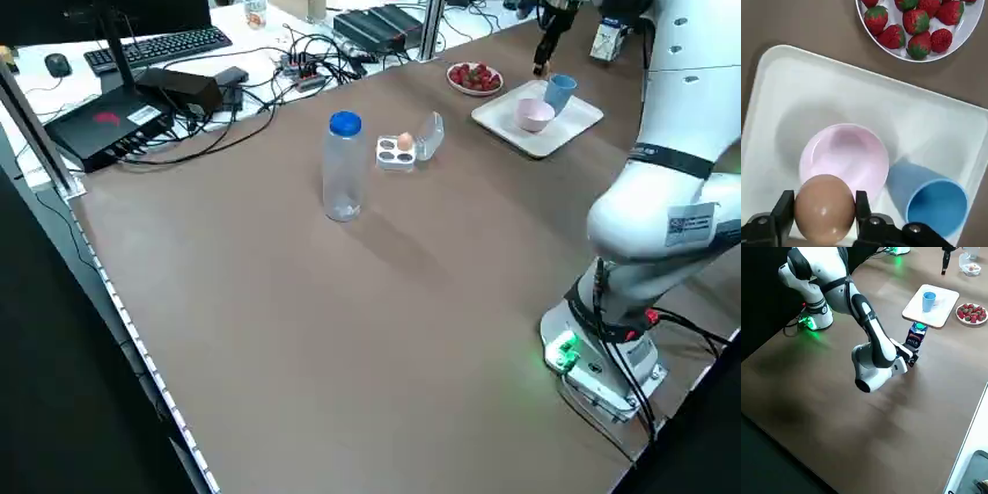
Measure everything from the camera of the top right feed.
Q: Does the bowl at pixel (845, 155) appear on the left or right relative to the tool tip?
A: Easy: right.
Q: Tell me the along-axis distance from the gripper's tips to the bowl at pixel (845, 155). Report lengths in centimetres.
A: About 17.0 cm.
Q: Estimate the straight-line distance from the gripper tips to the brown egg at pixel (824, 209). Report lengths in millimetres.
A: About 27 mm from the brown egg at pixel (824, 209).
